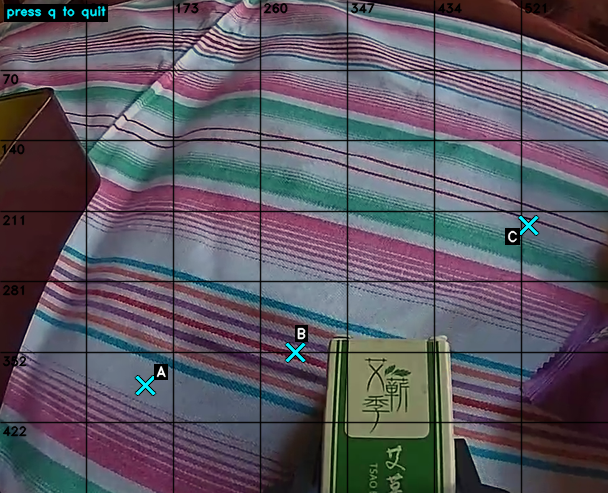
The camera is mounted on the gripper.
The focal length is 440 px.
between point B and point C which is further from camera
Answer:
point C
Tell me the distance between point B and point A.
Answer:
51 millimeters
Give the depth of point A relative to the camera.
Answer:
133 millimeters
